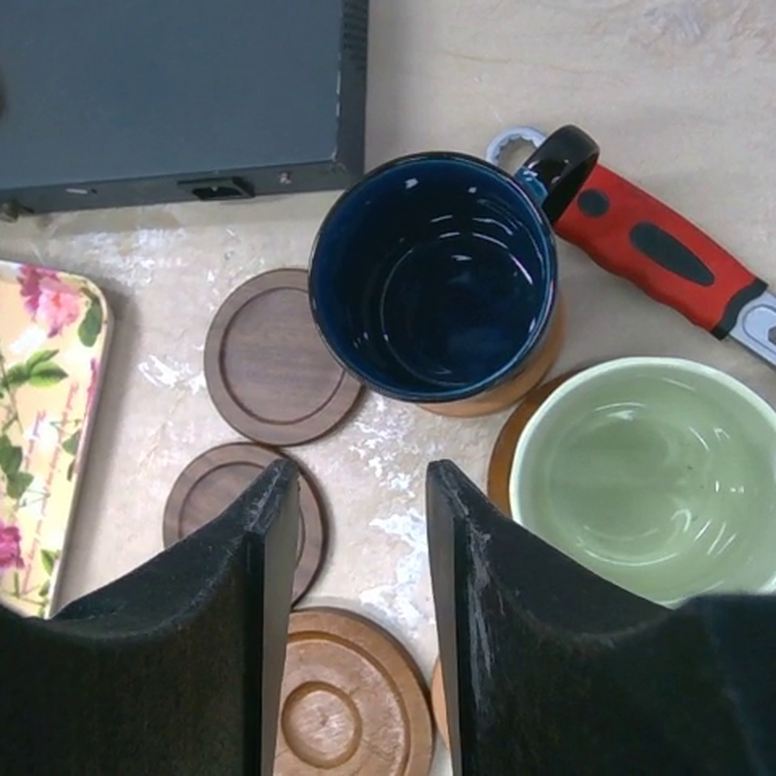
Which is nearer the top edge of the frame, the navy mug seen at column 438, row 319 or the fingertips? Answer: The navy mug seen at column 438, row 319.
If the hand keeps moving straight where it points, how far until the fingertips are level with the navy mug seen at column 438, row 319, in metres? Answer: Approx. 0.155 m.
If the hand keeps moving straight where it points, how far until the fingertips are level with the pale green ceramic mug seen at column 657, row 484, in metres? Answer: Approx. 0.076 m.
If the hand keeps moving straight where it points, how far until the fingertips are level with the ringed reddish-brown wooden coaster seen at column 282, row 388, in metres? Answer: Approx. 0.143 m.
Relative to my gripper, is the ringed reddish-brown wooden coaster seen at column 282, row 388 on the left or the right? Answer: Left.
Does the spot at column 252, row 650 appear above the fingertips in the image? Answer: No.
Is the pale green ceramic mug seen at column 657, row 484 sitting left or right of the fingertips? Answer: Right.
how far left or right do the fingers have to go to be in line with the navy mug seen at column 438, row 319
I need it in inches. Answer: Right by 1.4 in.
